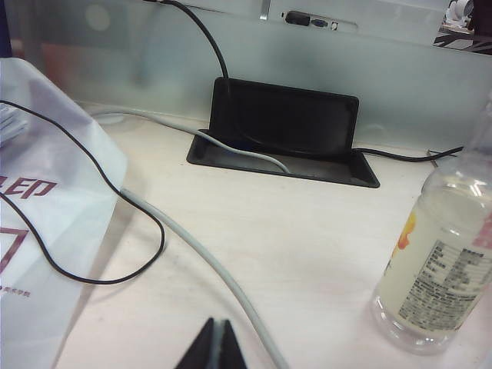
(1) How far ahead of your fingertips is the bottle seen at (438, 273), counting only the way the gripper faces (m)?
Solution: 0.11m
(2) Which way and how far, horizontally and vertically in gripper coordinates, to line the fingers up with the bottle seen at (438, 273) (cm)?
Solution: 13cm right and 8cm down
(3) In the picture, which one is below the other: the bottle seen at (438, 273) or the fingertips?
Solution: the fingertips
